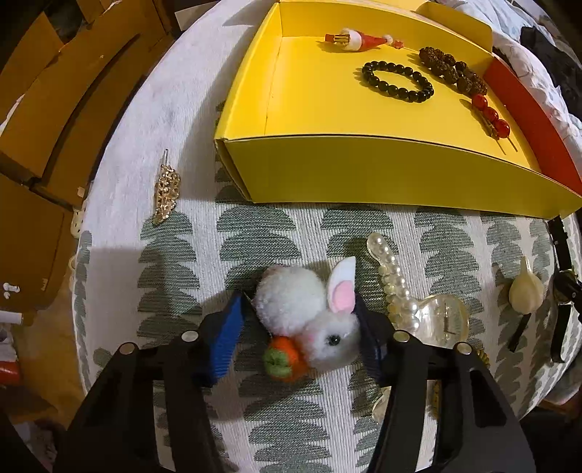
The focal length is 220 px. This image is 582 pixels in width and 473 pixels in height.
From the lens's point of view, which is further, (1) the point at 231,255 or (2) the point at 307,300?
(1) the point at 231,255

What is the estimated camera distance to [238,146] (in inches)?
3.23

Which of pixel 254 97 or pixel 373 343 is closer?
pixel 373 343

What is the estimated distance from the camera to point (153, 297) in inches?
4.64

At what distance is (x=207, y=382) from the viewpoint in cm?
6.3

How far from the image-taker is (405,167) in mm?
90

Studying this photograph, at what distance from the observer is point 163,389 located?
0.324 feet

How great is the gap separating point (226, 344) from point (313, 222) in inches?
3.29

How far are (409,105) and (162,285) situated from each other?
22.9 cm

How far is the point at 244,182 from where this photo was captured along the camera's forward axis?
0.108 metres

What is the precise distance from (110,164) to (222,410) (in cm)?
23.3

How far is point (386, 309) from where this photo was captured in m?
0.120

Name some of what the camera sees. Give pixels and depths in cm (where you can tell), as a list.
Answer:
- brown bead bracelet (450, 71)
- yellow box (363, 171): 9.6 cm
- white rabbit clip (309, 313): 9.1 cm
- Santa-hat clip (359, 38)
- red bead pin (490, 115)
- black bead bracelet (398, 81)

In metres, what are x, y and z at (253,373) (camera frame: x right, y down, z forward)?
(-0.022, 0.076, 0.107)

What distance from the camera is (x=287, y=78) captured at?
16.4 cm

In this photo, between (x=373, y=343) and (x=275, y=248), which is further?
(x=275, y=248)

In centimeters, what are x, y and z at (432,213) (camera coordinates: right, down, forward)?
(9.5, -1.6, 13.2)

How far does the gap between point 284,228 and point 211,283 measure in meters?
0.054
